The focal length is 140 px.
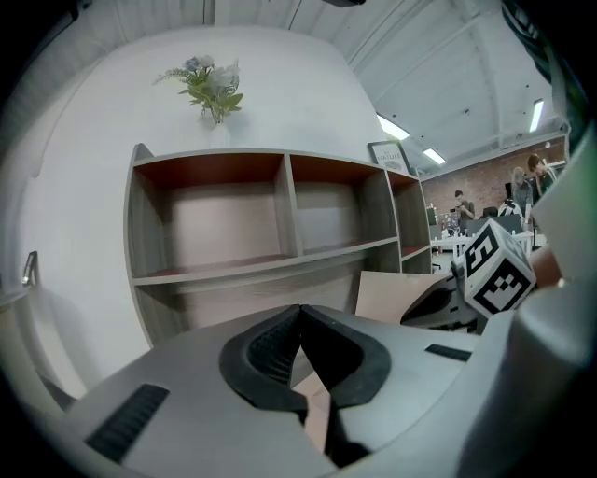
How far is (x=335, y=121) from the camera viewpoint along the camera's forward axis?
0.553 meters

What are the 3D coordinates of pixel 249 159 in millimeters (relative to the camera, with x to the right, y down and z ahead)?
(-105, -165, 267)

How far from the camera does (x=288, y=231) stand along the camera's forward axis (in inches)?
12.13

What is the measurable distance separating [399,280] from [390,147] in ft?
1.966

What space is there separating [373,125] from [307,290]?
3.212 feet

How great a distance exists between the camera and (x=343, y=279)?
0.489 m

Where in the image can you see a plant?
(210, 89)

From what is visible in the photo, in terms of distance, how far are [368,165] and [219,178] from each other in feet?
1.340

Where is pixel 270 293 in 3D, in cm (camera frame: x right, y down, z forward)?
(-8.5, 17.0, 40.3)

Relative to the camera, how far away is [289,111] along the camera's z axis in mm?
472

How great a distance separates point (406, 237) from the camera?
0.576m

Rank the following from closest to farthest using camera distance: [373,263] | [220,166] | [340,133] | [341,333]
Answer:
[341,333]
[220,166]
[373,263]
[340,133]

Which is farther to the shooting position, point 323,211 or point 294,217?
point 323,211

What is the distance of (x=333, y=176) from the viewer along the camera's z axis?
416 millimetres

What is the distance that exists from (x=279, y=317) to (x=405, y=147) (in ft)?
14.618

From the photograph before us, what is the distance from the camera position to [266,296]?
1.302 feet

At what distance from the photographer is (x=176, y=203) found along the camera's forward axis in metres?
0.310

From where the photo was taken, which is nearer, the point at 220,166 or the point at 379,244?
the point at 220,166
